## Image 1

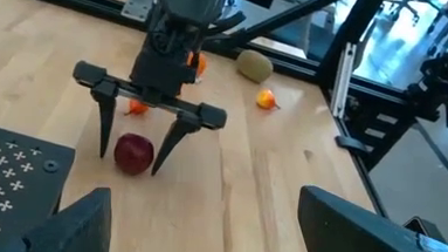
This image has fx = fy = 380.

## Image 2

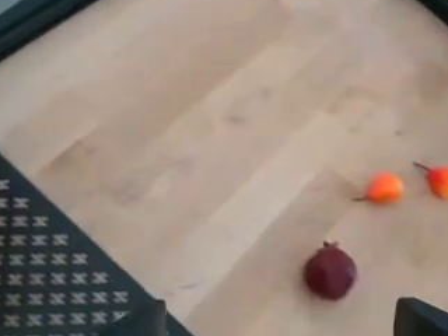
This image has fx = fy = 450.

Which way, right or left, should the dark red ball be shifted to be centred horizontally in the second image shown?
left
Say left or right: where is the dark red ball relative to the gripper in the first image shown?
left
